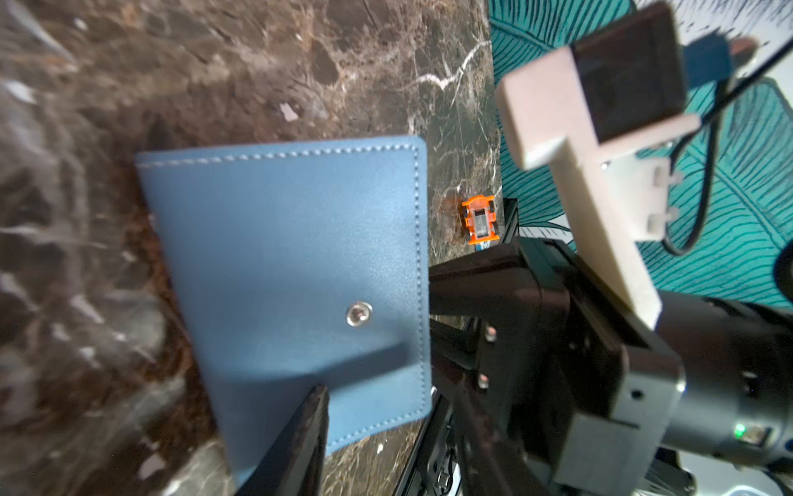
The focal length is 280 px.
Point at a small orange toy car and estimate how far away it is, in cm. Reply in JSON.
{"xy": [480, 205], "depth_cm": 26.1}
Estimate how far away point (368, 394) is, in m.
0.100
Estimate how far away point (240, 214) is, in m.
0.073
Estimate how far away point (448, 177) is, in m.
0.244
